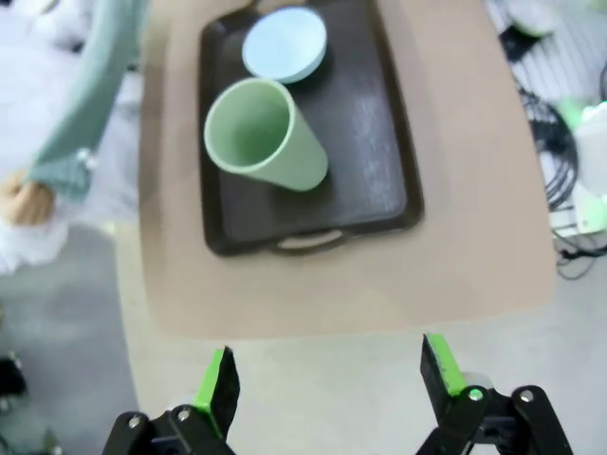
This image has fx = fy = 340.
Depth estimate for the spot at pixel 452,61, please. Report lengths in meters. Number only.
0.394

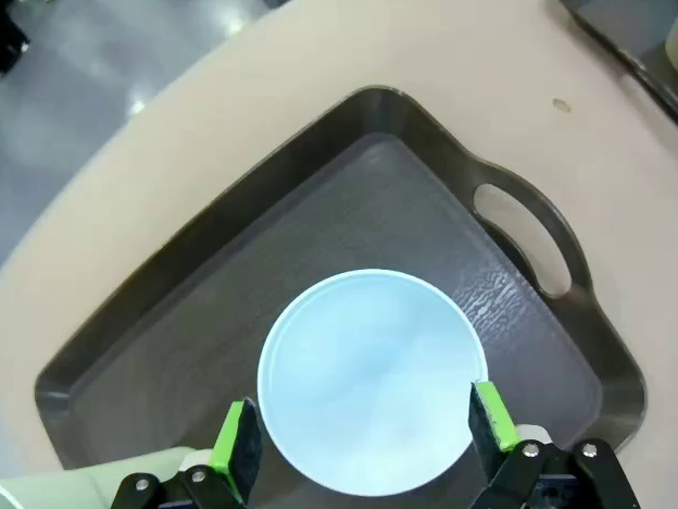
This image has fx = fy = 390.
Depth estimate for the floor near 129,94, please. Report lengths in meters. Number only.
1.508

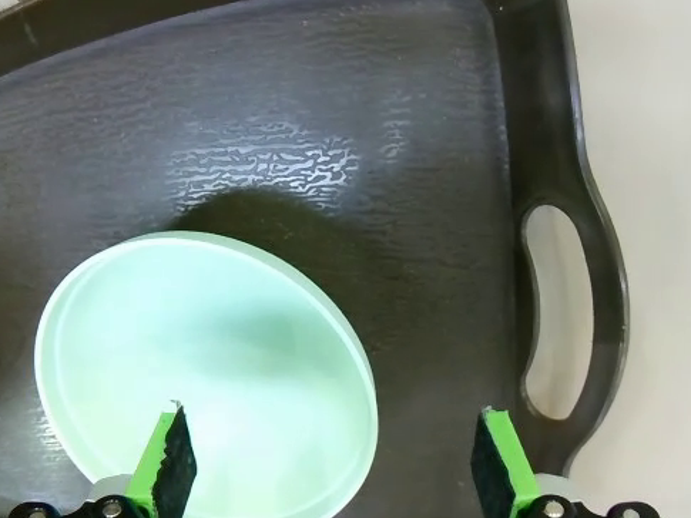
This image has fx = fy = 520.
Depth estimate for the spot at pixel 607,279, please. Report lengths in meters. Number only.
0.155

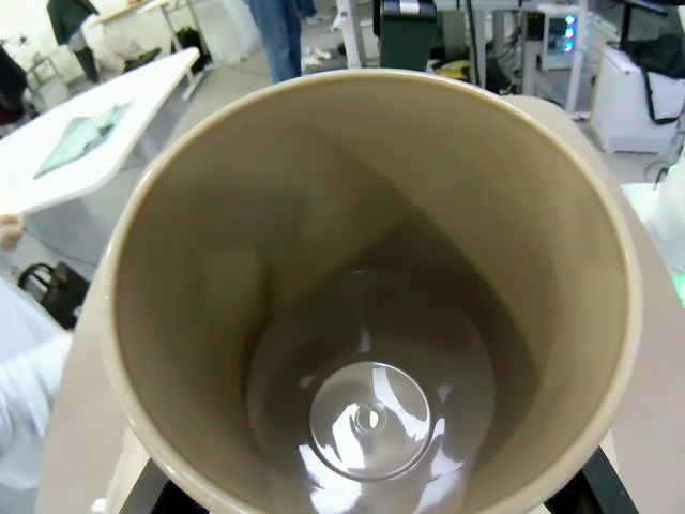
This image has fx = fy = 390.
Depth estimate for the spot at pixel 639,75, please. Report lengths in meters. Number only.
1.260

